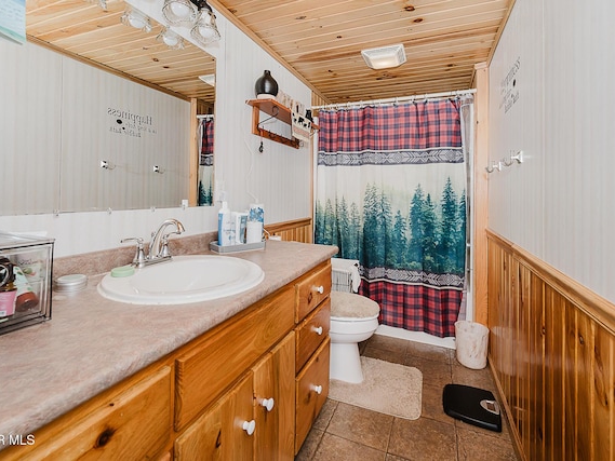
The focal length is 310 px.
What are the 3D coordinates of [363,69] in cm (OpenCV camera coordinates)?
(43, -122, 237)

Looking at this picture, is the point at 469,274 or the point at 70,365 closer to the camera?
the point at 70,365

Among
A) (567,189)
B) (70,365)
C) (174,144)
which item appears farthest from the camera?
(174,144)

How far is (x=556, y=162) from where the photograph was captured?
0.98 m

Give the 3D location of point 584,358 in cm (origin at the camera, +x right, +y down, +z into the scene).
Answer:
(70, 33, 78)

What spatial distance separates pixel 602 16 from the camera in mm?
718

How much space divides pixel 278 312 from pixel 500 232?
1.45 meters

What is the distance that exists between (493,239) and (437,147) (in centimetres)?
85

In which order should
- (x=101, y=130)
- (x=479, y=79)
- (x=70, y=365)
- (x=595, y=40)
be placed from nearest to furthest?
(x=70, y=365), (x=595, y=40), (x=101, y=130), (x=479, y=79)

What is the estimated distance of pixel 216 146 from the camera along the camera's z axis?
5.38 feet

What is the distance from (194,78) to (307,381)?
4.89ft

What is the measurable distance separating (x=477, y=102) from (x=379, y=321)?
6.07 feet

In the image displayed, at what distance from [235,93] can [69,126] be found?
3.06ft

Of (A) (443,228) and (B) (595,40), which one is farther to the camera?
(A) (443,228)

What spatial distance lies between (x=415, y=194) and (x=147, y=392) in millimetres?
2312

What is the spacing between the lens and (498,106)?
185 cm

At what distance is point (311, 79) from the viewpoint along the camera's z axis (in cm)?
259

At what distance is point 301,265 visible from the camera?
4.17 ft

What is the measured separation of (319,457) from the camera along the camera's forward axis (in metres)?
1.41

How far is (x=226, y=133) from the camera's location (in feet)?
5.63

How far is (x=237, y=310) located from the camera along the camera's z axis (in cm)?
82

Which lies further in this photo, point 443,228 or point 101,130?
point 443,228

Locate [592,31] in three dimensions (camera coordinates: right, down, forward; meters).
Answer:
(0.71, -0.49, 0.76)
